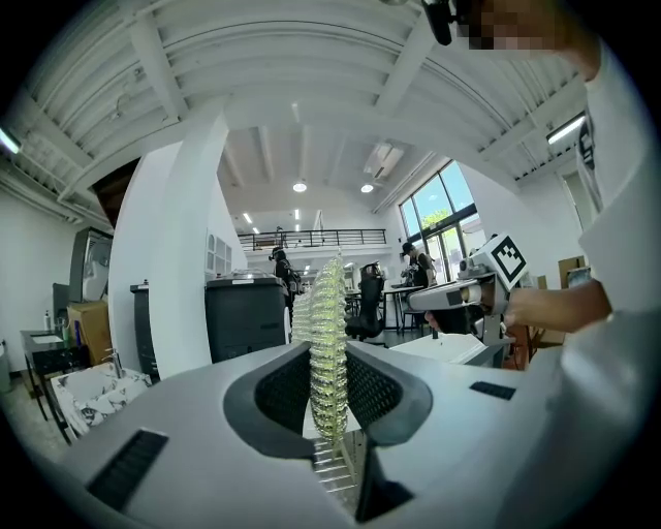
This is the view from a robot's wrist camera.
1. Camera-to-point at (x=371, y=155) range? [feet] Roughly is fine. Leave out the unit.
15
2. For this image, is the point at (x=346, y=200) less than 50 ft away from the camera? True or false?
True.
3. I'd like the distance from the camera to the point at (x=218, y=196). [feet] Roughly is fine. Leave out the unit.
7
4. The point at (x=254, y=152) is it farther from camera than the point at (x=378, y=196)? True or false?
False.
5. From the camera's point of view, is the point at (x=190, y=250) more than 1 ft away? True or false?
True.
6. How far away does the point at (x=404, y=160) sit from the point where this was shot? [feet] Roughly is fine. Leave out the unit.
15
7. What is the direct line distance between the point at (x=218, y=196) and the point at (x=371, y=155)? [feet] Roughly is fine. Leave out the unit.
15
